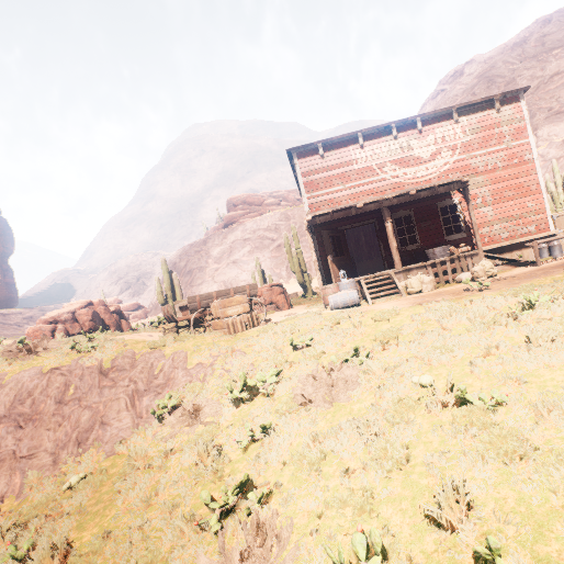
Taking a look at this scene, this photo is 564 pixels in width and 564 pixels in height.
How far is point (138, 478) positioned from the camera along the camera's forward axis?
6396 millimetres

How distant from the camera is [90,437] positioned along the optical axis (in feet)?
27.2

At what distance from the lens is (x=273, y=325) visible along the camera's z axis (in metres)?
10.9

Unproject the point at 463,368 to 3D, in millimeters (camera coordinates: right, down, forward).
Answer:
(3144, 1494, 5823)

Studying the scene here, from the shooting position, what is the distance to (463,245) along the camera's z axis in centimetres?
1314

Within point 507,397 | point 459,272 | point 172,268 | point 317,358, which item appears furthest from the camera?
point 172,268

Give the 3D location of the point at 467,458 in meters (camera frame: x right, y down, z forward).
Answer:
(2.21, 2.09, 3.97)

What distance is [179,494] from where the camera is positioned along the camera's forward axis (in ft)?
18.6

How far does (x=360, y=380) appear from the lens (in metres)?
6.53

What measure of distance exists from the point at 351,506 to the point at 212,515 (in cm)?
204

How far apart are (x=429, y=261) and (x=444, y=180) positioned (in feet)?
11.3

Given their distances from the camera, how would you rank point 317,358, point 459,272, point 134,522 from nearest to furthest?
point 134,522 < point 317,358 < point 459,272

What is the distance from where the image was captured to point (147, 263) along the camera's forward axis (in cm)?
7351

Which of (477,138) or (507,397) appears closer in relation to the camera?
(507,397)

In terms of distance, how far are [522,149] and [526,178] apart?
1217mm

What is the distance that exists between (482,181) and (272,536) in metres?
15.6

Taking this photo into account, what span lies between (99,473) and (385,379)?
5.93m

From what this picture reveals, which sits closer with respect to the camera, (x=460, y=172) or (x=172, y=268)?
(x=460, y=172)

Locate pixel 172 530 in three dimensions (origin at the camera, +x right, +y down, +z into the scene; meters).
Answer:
(-1.47, 3.40, 4.86)

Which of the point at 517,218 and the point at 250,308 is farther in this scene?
the point at 517,218

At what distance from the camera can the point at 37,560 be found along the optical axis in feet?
16.3

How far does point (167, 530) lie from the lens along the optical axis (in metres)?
5.02

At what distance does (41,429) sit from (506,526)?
9417 millimetres
